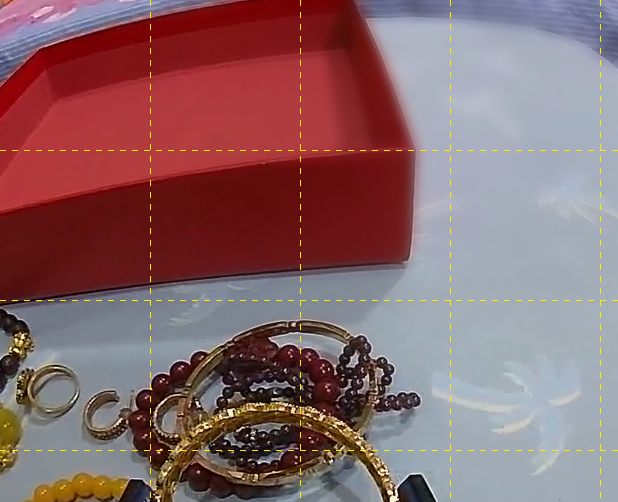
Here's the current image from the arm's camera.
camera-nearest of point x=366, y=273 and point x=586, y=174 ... Point x=366, y=273.
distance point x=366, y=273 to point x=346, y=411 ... 6.8 cm.
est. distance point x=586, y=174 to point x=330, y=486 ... 20.1 cm.
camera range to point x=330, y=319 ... 18.5 cm.
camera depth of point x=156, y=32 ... 35.8 cm.
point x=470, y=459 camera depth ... 14.1 cm.
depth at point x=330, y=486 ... 13.9 cm.
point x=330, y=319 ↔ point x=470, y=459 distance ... 7.0 cm.
